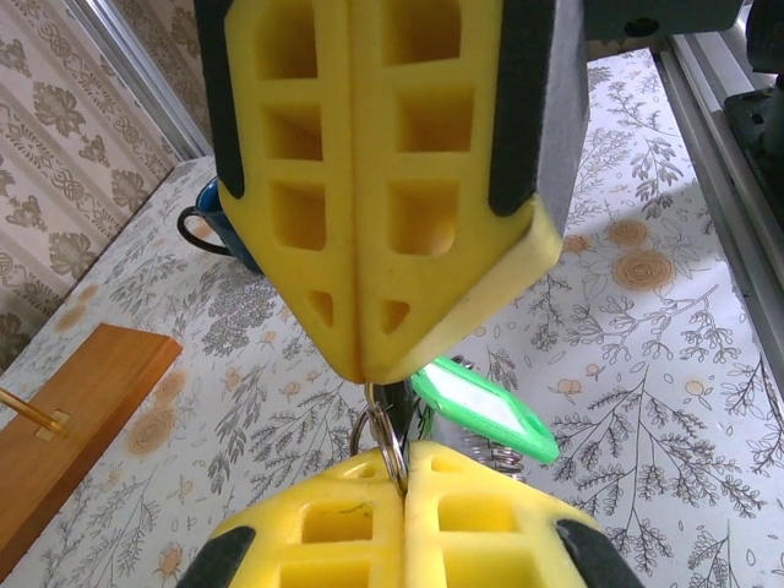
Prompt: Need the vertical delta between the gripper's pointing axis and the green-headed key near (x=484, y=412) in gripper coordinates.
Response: Up 4 millimetres

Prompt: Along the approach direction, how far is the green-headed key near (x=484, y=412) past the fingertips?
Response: 12 millimetres

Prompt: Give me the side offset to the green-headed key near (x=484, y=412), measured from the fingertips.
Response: Right 17 millimetres

